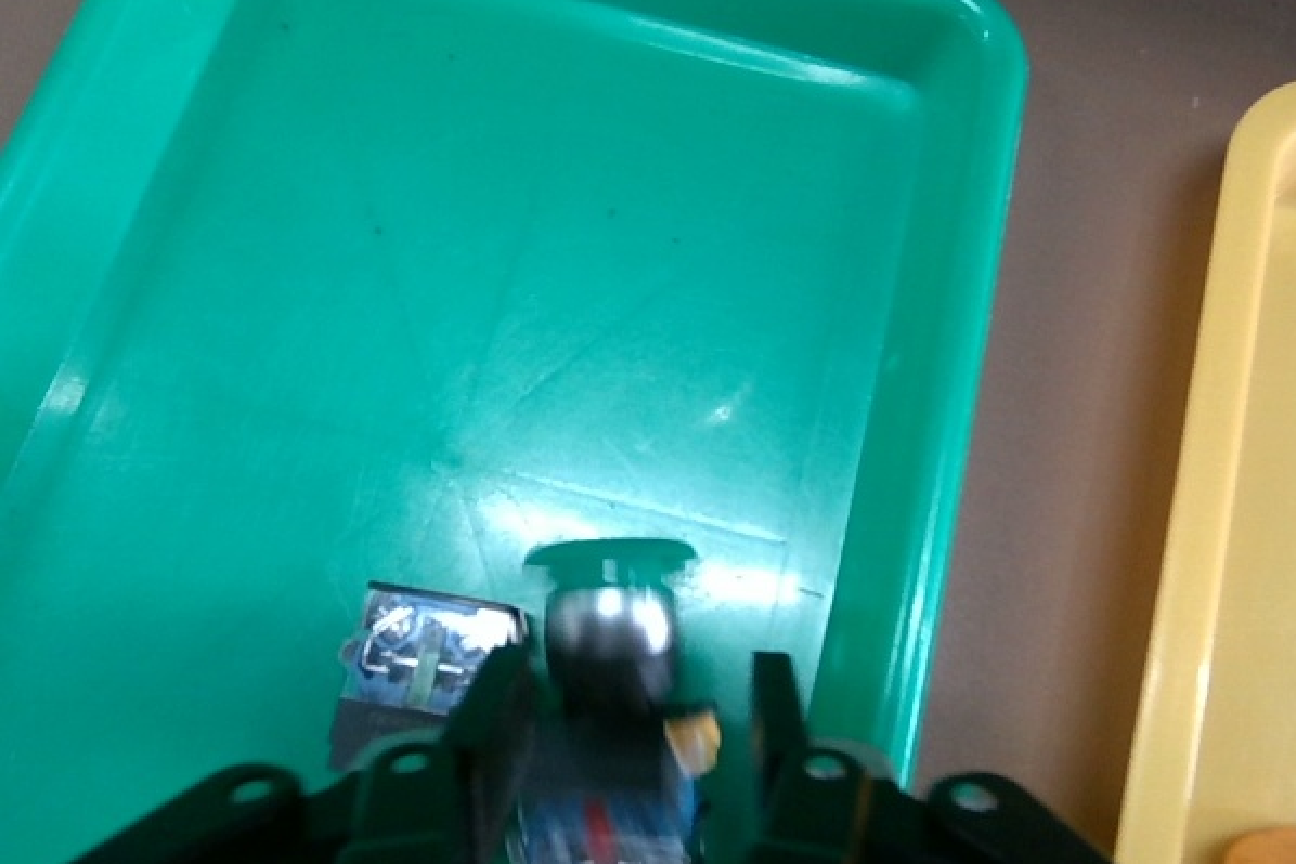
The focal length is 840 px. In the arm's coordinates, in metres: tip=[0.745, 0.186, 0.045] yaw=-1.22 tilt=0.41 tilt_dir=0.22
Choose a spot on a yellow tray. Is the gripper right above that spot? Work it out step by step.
Yellow tray: at (1264, 696)
Going straight down, the gripper lands at: (643, 700)
Offset right in the picture ~ 0.162 m
Offset up in the picture ~ -0.004 m
Picture right, in the arm's axes = (cos(yaw), sin(yaw)) = (cos(-1.22), sin(-1.22)) = (0.344, -0.939)
Picture up, in the arm's axes = (-sin(yaw), cos(yaw)) = (0.939, 0.344)
Move = offset right * picture right + offset up * picture up = 0.162 * (0.344, -0.939) + (-0.004) * (0.939, 0.344) = (0.052, -0.153) m
New position = tip + move = (0.745, 0.186) + (0.052, -0.153) = (0.797, 0.033) m
Distance to move = sqrt(0.052**2 + (-0.153)**2) = 0.162 m
Lined up (within 0.02 m)? 0.162 >= 0.02, so no
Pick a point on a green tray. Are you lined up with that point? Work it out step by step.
Green tray: at (464, 219)
Going straight down, the gripper lands at: (643, 700)
Offset right in the picture ~ -0.052 m
Offset up in the picture ~ 0.128 m
Picture right, in the arm's axes = (cos(yaw), sin(yaw)) = (cos(-1.22), sin(-1.22)) = (0.344, -0.939)
Picture up, in the arm's axes = (-sin(yaw), cos(yaw)) = (0.939, 0.344)
Move = offset right * picture right + offset up * picture up = -0.052 * (0.344, -0.939) + 0.128 * (0.939, 0.344) = (0.102, 0.093) m
New position = tip + move = (0.745, 0.186) + (0.102, 0.093) = (0.847, 0.279) m
Distance to move = sqrt(0.102**2 + 0.093**2) = 0.138 m
Lined up (within 0.02 m)? 0.138 >= 0.02, so no
